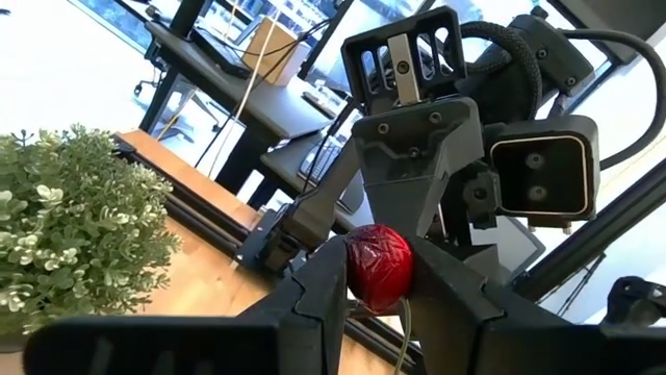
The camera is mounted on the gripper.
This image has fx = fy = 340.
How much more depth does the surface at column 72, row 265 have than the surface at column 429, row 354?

15.8 cm

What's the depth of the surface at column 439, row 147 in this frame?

15.7 cm

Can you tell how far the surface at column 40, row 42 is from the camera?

227.1 cm

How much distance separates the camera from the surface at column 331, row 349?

7.3 cm

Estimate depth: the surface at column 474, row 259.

18.2 cm

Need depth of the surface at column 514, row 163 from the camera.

19.2 cm

